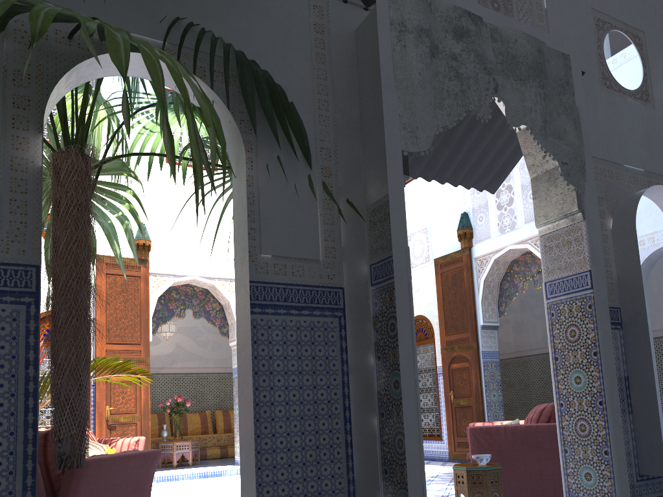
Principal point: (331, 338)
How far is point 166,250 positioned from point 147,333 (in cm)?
104

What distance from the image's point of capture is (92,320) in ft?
7.32

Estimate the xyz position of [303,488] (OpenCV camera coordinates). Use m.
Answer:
(-0.11, 0.57, 2.13)

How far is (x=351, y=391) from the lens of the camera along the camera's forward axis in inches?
90.9

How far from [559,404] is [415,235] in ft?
16.7

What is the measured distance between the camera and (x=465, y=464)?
11.5ft

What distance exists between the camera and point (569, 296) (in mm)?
2811

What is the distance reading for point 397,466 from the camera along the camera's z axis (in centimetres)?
222

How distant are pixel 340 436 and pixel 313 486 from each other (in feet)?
0.73

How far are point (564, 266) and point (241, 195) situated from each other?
1694mm

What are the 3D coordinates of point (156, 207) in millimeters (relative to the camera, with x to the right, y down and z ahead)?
(-2073, -1547, 6714)

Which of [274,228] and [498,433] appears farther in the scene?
[498,433]

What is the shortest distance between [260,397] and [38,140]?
3.73ft

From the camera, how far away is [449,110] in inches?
93.8

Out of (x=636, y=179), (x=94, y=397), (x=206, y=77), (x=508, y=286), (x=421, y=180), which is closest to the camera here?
(x=206, y=77)

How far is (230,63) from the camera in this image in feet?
7.33

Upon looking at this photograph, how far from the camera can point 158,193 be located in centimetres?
675

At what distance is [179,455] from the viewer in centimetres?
721

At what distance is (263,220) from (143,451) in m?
1.29

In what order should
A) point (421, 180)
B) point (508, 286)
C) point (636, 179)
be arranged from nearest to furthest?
point (636, 179), point (508, 286), point (421, 180)

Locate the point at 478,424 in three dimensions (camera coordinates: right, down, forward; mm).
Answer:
(1140, 667, 4388)

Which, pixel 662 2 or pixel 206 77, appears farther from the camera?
pixel 662 2

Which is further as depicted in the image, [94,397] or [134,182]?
[134,182]
